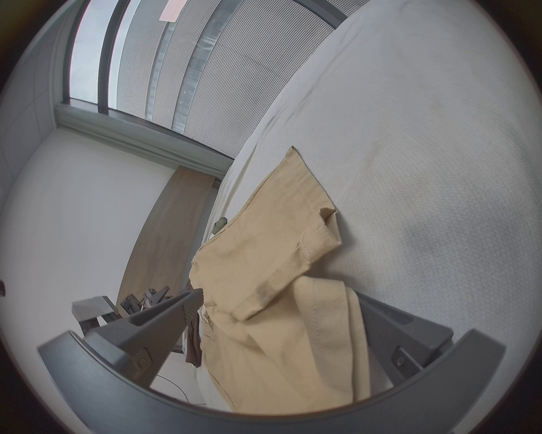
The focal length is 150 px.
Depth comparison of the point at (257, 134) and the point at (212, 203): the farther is the point at (212, 203).
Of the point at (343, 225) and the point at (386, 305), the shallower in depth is the point at (386, 305).
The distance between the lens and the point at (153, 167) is 116.4 centimeters.
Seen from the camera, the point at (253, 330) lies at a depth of 11.5 centimeters.
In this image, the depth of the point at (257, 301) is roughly 11.7 centimeters.
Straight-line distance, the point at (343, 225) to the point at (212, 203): 135.6 centimeters.
